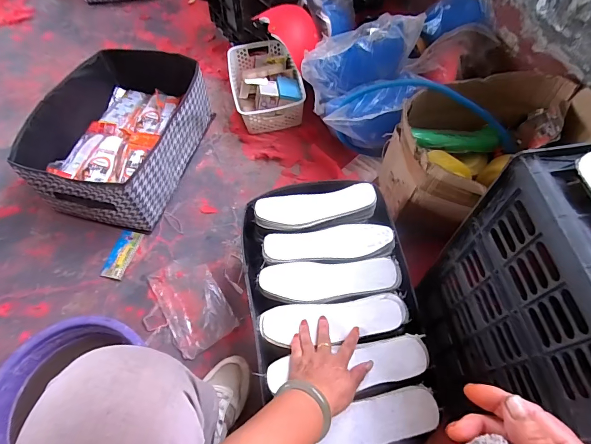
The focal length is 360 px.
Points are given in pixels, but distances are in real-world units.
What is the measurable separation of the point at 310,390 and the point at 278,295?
18.2 cm

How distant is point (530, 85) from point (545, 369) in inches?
23.96

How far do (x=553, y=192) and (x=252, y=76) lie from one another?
0.877m

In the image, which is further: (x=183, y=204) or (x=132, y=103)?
(x=132, y=103)

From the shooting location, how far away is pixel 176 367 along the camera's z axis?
1.145 feet

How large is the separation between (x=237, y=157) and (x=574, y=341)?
83.9cm

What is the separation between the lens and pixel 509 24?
2.968 feet

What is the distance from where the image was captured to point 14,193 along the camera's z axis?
0.936 m

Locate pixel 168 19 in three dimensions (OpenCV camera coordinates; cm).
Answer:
(-50.5, -80.2, 144.4)

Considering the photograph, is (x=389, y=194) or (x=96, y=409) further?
(x=389, y=194)

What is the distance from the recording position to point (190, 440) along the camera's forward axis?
1.114 ft

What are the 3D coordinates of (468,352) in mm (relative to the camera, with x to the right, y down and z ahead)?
(277, 209, 582)

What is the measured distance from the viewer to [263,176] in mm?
969

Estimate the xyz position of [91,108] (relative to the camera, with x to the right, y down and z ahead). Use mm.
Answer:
(-556, -309, 993)

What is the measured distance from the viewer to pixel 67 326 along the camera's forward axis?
2.278 feet

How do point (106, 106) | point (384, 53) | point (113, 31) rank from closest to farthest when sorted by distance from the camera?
point (384, 53) → point (106, 106) → point (113, 31)

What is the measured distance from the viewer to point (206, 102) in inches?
38.91

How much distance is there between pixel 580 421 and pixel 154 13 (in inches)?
66.30

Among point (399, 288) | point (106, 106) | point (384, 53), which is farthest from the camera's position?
point (106, 106)

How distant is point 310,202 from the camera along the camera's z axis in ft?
2.316

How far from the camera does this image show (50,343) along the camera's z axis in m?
0.683

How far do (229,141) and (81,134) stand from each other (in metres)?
0.391

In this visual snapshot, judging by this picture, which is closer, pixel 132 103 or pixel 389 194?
pixel 389 194
